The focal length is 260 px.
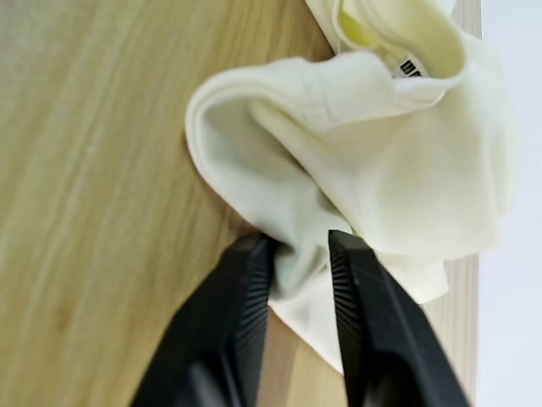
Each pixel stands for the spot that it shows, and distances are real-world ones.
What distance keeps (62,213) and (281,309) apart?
7.4 cm

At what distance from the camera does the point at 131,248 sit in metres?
0.074

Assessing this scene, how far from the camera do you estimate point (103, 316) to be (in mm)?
73

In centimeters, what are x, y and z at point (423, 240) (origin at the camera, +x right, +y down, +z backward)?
(7.8, 1.2, -13.4)

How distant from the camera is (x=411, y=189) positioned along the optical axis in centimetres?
12.4

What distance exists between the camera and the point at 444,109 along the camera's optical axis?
11.6 centimetres

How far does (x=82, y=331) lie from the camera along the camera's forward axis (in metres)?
0.073

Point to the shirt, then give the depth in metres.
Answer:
[381,170], 0.119 metres

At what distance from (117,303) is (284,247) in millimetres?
54

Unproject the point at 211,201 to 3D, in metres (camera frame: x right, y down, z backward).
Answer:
(-0.021, -0.005, -0.087)

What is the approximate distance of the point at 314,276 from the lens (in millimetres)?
96

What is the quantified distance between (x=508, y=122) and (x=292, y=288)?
132 millimetres

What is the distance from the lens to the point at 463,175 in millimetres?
122

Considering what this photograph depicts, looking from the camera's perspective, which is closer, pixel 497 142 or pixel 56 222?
pixel 56 222

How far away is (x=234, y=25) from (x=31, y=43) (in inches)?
2.50

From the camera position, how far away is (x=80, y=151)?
7.2 centimetres

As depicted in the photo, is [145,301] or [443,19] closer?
[145,301]
